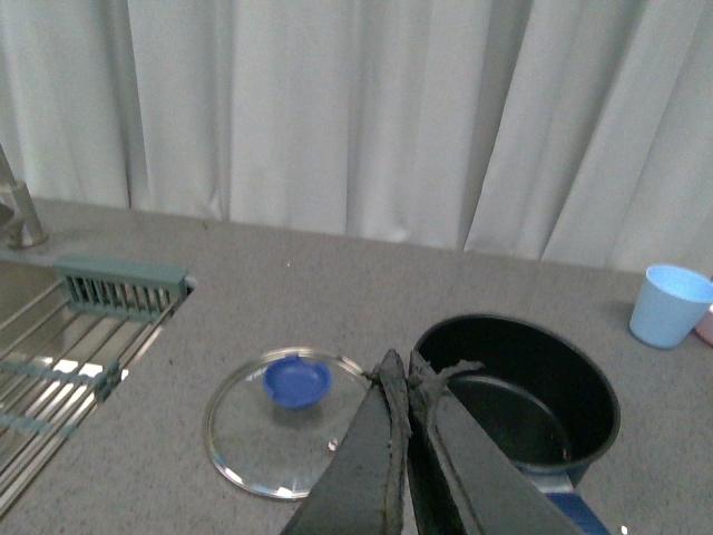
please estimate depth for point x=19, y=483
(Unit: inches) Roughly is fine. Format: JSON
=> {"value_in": 15}
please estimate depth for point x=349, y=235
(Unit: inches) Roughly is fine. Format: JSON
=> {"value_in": 29}
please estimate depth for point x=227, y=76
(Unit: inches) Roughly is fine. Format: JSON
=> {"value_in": 25}
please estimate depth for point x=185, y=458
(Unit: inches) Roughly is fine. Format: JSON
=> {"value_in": 15}
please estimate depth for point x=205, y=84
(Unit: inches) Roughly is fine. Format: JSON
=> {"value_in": 26}
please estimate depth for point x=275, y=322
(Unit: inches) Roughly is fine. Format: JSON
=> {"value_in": 21}
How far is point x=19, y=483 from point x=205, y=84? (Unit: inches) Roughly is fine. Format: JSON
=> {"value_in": 21}
